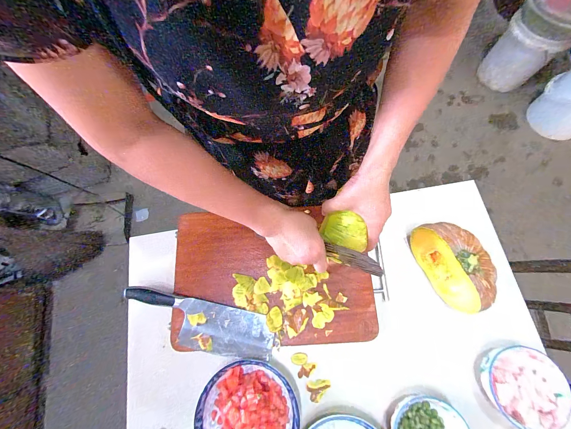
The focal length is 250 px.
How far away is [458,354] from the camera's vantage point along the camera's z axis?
0.48 meters

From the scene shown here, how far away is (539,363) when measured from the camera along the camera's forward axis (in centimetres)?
42.4

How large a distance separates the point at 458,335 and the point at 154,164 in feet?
2.02

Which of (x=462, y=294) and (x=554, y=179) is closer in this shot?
(x=462, y=294)

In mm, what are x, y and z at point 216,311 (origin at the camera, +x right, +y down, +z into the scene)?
(-133, 185, 473)

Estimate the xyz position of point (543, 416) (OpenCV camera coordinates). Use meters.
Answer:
(0.412, 0.323, 0.395)

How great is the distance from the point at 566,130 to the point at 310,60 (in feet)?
5.58

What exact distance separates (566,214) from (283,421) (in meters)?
1.67

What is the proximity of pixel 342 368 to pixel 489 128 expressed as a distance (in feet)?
5.02

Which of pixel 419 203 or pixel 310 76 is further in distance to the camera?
pixel 419 203

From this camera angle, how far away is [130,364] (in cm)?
47.3

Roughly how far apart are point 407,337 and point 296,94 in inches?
20.50

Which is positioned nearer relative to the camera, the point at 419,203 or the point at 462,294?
the point at 462,294

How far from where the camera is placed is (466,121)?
1331mm

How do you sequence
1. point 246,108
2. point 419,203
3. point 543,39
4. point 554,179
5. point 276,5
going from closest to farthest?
point 276,5 < point 246,108 < point 419,203 < point 543,39 < point 554,179

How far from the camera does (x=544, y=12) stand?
100.2cm

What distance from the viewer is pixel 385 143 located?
0.34 m

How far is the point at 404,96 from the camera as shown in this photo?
0.31 meters

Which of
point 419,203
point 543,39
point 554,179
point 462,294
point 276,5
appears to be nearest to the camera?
point 276,5

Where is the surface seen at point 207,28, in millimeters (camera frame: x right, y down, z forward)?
(-45, -108, 144)

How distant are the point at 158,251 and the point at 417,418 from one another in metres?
0.61

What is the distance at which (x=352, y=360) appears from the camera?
1.572ft

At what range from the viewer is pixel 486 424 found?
1.402 ft
